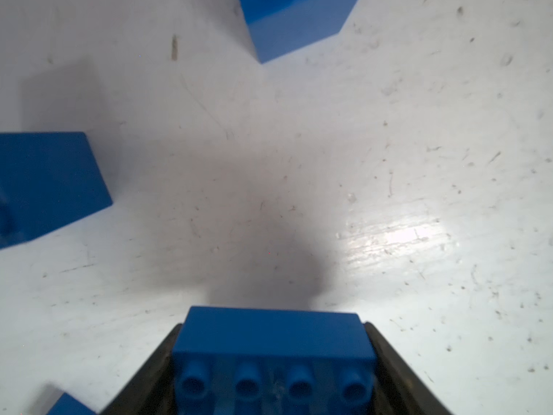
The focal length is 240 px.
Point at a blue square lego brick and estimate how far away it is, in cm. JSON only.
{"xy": [262, 362], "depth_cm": 7.2}
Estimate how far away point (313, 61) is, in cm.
9.2
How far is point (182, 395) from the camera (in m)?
0.071
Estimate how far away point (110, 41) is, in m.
0.095
